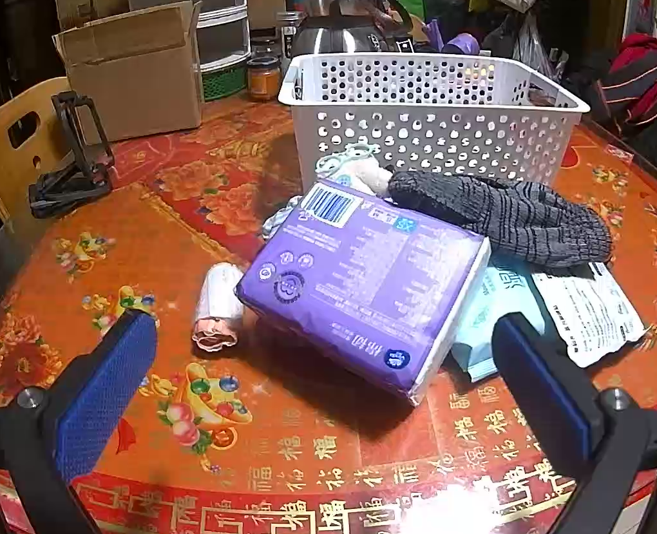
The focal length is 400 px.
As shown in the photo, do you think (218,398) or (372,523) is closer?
(372,523)

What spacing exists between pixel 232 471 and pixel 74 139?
390mm

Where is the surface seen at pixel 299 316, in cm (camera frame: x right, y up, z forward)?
(-1.5, -2.7, 21.5)

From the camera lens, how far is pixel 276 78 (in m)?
0.64

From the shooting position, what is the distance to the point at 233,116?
61.2cm

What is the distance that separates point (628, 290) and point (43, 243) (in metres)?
0.61

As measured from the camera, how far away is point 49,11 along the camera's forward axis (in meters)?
0.80

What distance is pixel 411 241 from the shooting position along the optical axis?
0.21 metres

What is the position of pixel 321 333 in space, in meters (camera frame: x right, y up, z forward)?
(-0.004, -0.035, 0.208)

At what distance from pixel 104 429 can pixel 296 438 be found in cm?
16.6

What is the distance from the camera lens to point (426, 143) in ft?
1.06

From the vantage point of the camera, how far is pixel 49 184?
41.2 centimetres

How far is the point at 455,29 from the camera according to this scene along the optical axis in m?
1.12

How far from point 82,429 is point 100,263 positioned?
1.069ft

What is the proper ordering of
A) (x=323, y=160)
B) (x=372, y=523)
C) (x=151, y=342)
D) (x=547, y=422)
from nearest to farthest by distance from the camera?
(x=547, y=422)
(x=151, y=342)
(x=372, y=523)
(x=323, y=160)

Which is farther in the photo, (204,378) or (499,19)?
(499,19)

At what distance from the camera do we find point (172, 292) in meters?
0.32

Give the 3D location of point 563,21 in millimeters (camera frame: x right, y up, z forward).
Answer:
(722, 695, 857)

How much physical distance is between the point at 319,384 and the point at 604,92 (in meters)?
0.97

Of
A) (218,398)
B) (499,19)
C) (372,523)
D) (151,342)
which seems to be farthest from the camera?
(499,19)

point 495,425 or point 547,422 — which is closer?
point 547,422

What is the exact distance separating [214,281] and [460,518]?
23.3 cm

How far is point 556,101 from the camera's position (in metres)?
0.35
